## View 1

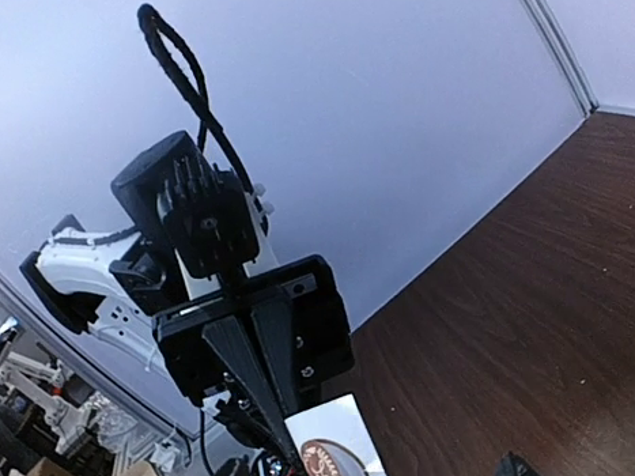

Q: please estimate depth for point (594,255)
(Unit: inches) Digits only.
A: 19.7
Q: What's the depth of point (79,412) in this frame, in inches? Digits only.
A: 48.2
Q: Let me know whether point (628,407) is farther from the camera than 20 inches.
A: no
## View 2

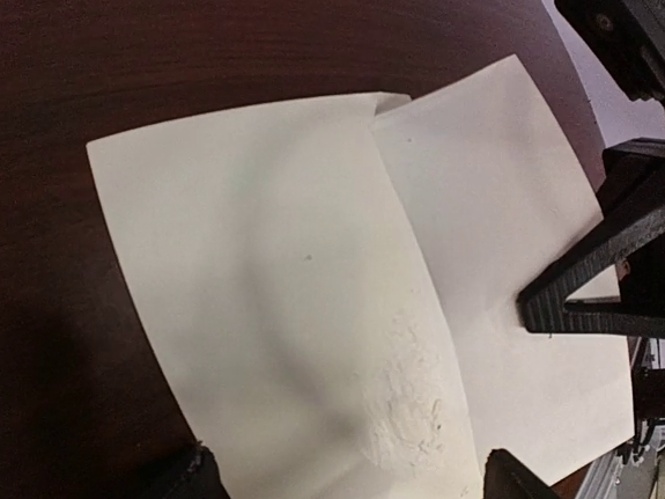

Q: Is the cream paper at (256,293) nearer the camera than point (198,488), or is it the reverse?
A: point (198,488)
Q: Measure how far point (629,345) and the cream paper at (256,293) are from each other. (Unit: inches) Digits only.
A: 18.6
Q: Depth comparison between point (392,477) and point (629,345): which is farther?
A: point (629,345)
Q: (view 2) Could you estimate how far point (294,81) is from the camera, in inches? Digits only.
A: 5.4
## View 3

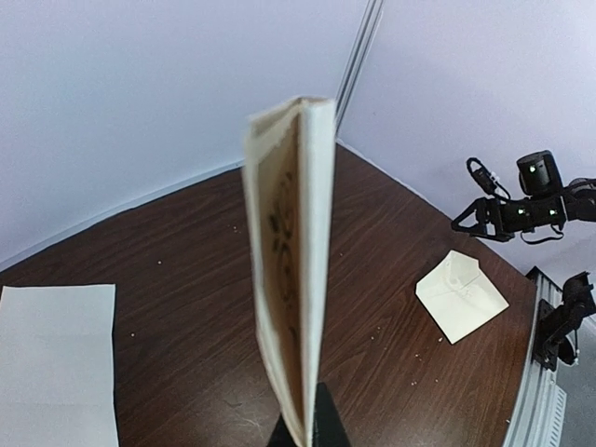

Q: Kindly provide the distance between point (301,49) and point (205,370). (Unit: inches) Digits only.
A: 25.2
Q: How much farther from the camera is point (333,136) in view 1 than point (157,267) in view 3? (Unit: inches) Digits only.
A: 10.8
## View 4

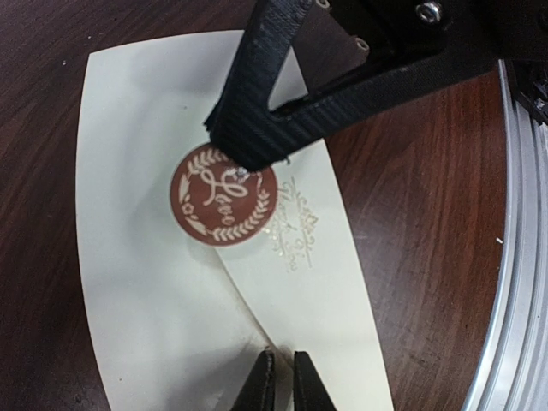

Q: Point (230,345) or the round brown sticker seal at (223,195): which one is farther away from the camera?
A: point (230,345)
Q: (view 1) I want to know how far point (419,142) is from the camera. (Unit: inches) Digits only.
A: 28.6
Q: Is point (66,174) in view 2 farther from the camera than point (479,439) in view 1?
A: no
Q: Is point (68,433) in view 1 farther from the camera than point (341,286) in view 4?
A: yes
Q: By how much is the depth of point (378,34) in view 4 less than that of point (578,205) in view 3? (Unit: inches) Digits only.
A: 11.6
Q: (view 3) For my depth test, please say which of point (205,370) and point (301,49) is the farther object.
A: point (301,49)
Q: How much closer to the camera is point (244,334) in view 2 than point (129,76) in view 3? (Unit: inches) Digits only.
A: 10.4
